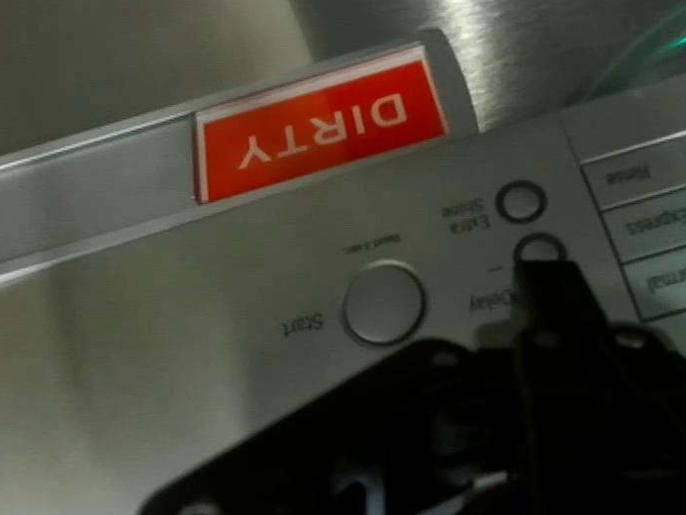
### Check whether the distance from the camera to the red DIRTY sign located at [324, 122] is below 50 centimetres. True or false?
True.

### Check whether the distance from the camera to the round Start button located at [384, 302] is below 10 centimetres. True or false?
False.

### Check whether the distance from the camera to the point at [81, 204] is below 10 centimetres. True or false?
False.

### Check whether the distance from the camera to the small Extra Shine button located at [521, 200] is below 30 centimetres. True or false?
True.

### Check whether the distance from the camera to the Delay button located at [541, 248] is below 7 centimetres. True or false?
False.

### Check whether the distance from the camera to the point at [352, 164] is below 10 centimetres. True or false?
False.

